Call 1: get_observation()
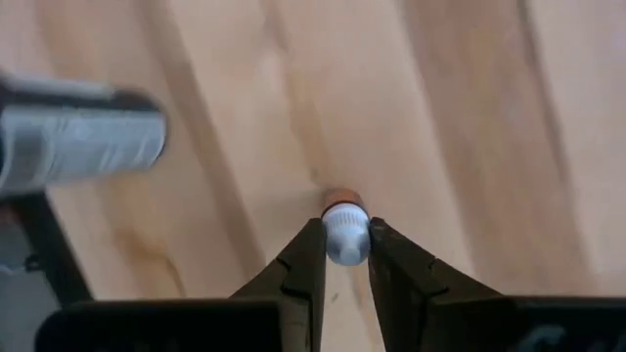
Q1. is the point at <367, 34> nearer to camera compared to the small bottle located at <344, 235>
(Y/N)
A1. N

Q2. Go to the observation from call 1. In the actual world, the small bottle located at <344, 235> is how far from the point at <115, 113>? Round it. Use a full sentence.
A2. Between the small bottle located at <344, 235> and the point at <115, 113>, the distance is 9 centimeters.

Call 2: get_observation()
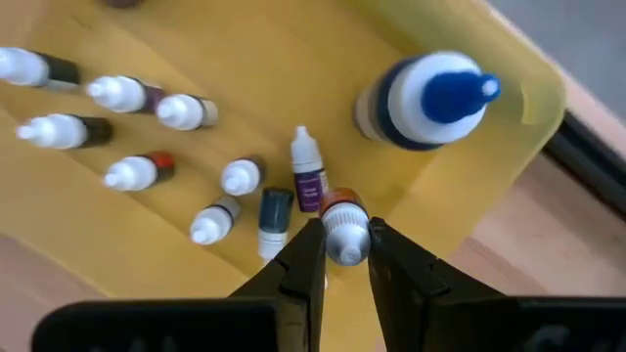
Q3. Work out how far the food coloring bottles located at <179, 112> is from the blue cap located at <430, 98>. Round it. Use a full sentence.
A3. The actual distance between the food coloring bottles located at <179, 112> and the blue cap located at <430, 98> is close to 11 centimeters.

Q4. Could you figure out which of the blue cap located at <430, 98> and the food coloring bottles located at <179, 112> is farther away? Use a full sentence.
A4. Seen from the camera, of the blue cap located at <430, 98> and the food coloring bottles located at <179, 112> the further one is the food coloring bottles.

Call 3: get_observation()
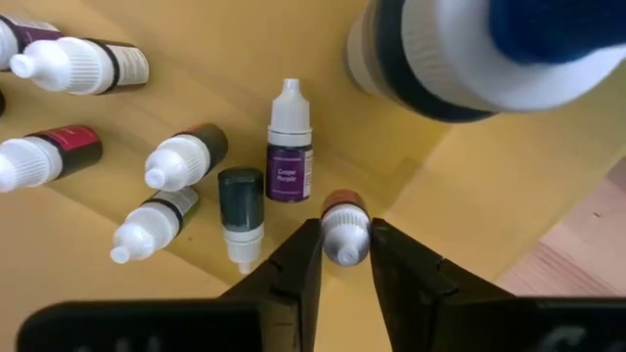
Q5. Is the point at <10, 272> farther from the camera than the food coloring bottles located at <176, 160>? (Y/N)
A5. Y

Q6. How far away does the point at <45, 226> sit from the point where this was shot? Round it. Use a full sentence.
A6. The photo places the point at <45, 226> at a depth of 16 centimeters.

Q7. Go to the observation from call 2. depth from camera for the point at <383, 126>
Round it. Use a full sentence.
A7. Relative to the camera, the point at <383, 126> sits at a depth of 12 centimeters.

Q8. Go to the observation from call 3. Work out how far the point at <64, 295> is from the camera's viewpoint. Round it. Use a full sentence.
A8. The point at <64, 295> has a depth from the camera of 17 centimeters.

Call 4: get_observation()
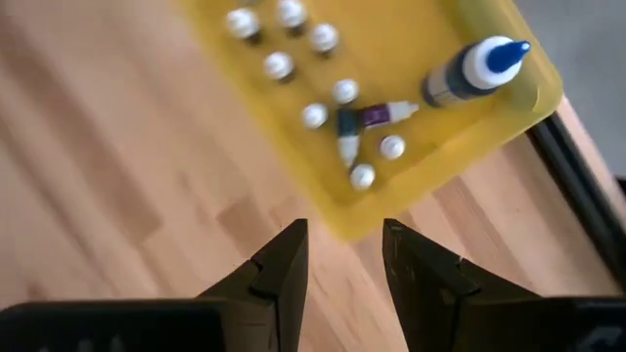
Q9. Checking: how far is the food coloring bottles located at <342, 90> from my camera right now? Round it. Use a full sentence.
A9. From the viewpoint of this photo, the food coloring bottles located at <342, 90> is 24 centimeters away.

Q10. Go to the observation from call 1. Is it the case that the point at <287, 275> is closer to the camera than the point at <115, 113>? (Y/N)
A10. Y

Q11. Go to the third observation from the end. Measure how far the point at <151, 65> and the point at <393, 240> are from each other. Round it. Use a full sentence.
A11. The distance separating the point at <151, 65> and the point at <393, 240> is roughly 18 centimeters.

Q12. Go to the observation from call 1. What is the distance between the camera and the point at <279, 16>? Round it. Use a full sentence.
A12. The distance from the camera to the point at <279, 16> is 13 centimeters.

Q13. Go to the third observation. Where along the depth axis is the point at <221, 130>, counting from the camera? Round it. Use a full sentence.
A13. In camera coordinates, the point at <221, 130> has a depth of 14 centimeters.

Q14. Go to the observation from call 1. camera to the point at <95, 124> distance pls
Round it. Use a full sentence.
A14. The distance between the camera and the point at <95, 124> comes out to 10 centimeters.

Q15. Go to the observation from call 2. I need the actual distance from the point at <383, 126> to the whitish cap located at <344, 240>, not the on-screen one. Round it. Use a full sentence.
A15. Going straight from the point at <383, 126> to the whitish cap located at <344, 240> covers 5 centimeters.

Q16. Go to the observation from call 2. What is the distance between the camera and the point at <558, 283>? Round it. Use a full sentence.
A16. Seen from the camera, the point at <558, 283> lies at a depth of 20 centimeters.

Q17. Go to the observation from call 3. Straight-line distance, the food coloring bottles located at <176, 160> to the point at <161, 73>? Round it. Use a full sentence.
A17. The food coloring bottles located at <176, 160> and the point at <161, 73> sit about 5 centimeters from each other.

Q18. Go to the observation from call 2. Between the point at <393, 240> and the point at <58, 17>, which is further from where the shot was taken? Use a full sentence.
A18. Between the point at <58, 17> and the point at <393, 240>, the greater distance from the camera belongs to the point at <58, 17>.

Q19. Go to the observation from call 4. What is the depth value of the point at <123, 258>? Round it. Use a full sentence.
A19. The camera is separated from the point at <123, 258> by 30 centimeters.

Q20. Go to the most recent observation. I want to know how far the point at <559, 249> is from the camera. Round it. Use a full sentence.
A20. The distance from the camera to the point at <559, 249> is 28 centimeters.

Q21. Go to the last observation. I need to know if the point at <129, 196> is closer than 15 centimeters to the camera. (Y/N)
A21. N

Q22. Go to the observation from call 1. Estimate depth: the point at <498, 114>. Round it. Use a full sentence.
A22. In camera coordinates, the point at <498, 114> has a depth of 12 centimeters.

